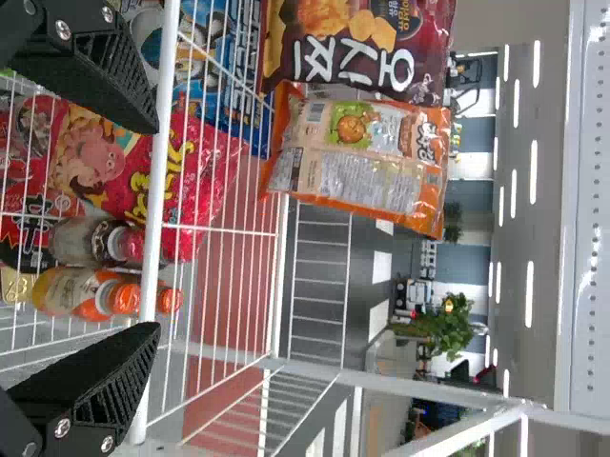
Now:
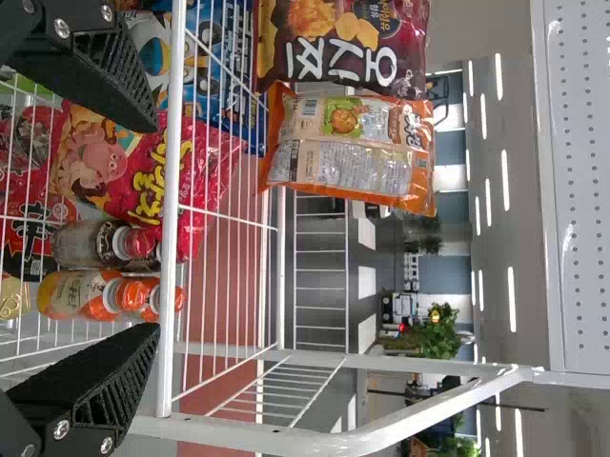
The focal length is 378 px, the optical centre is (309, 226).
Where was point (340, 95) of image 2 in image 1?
[350, 100]
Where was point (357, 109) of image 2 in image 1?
[367, 116]
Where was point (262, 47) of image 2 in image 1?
[269, 44]
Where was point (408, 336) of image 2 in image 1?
[420, 324]
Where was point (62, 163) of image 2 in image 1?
[60, 159]
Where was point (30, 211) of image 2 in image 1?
[30, 204]
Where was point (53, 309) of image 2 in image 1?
[47, 308]
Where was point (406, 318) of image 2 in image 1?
[419, 306]
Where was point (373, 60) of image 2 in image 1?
[388, 63]
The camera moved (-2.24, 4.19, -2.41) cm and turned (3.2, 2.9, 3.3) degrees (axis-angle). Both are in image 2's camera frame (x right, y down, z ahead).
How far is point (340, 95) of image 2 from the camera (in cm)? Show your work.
Same point in image 1: (350, 100)
Lens distortion: small
With the camera's turn undone = (350, 100) rotated by (-3.2, -2.9, -3.3) degrees = (324, 122)
Shift in y = 122 - 95 = 27 px
Pixels from centre = 122 - 226 = -104 px
Depth = (focal length · move down - pixels from centre · move ahead) / shift = (378 · 4.19 - (-104) · (-2.41)) / 27 = (1583.82 - 250.64) / 27 = 1333.18 / 27 = 49.4 cm
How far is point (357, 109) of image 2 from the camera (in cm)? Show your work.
Same point in image 1: (367, 116)
Lens distortion: small
With the camera's turn undone = (367, 116) rotated by (-3.2, -2.9, -3.3) degrees = (341, 137)
Shift in y = 137 - 109 = 28 px
Pixels from centre = 137 - 226 = -89 px
Depth = (focal length · move down - pixels from centre · move ahead) / shift = (378 · 4.19 - (-89) · (-2.41)) / 28 = (1583.82 - 214.49) / 28 = 1369.33 / 28 = 48.9 cm
